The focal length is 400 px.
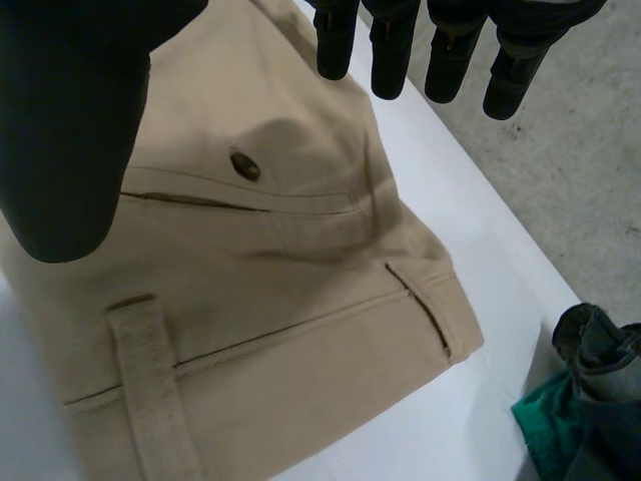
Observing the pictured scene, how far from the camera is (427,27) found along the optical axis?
615mm

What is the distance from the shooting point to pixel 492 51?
1.868 feet

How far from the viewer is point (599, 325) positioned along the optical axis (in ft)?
1.00

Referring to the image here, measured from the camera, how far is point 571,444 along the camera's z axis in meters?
0.26
